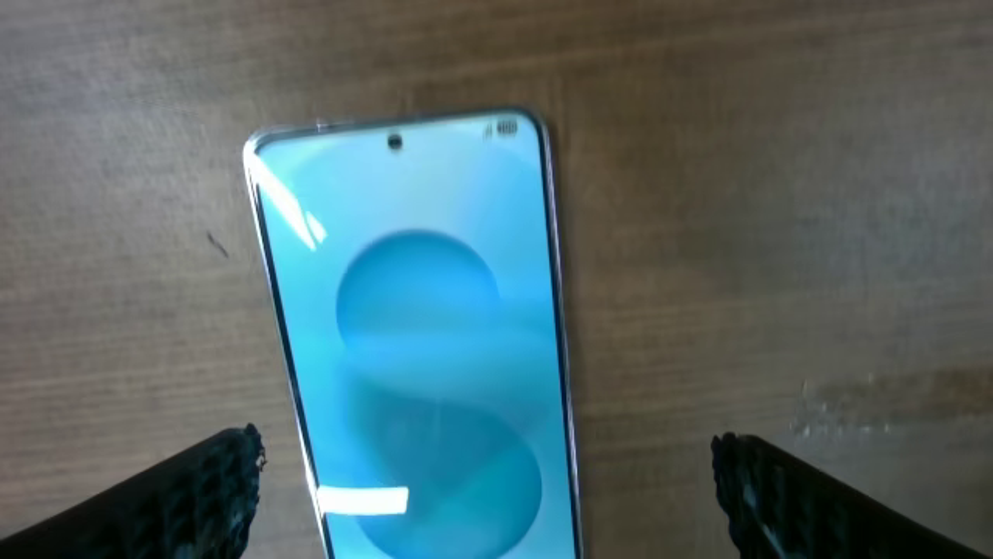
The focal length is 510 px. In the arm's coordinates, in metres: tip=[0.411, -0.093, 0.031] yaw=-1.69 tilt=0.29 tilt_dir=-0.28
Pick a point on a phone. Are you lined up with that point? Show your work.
Phone: pixel (405, 204)
Spot straight below the gripper: (486, 381)
Error right in the image ≈ -0.021 m
Error up in the image ≈ 0.047 m
Image right, in the arm's axes = (cos(yaw), sin(yaw)) = (cos(-1.69), sin(-1.69)) = (-0.119, -0.993)
Image up, in the arm's axes = (-sin(yaw), cos(yaw)) = (0.993, -0.119)
Move = error right × image right + error up × image up = -0.021 × (-0.119, -0.993) + 0.047 × (0.993, -0.119) = (0.049, 0.015) m
Target = tip + move = (0.411, -0.093) + (0.049, 0.015) = (0.460, -0.078) m
Distance to move = √(0.049² + 0.015²) = 0.051 m
Lined up (within 0.02 m)? 0.051 ≥ 0.02, so no
